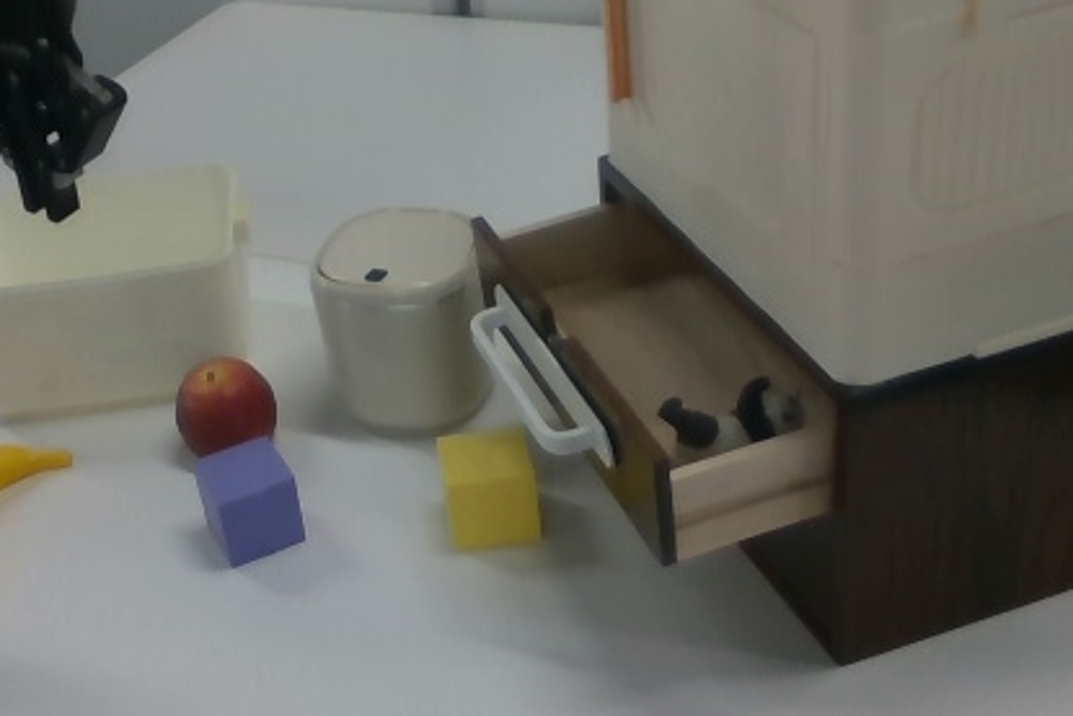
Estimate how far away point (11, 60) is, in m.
0.854
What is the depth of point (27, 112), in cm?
86.3
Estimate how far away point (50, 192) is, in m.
0.905
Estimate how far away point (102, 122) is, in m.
0.866
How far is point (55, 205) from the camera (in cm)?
91.2
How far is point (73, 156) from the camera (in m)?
0.871
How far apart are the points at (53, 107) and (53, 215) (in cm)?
7.6
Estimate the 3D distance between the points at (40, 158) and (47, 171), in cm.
0.8
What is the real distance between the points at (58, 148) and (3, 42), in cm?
8.3
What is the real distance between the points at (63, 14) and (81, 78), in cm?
3.5
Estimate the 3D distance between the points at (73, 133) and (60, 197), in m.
0.061
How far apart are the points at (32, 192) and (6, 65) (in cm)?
9.0
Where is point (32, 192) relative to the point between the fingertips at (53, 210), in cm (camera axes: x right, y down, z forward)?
-1.0, -1.0, -0.8
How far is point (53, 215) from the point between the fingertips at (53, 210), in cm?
1.7
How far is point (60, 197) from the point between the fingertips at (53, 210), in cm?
2.6
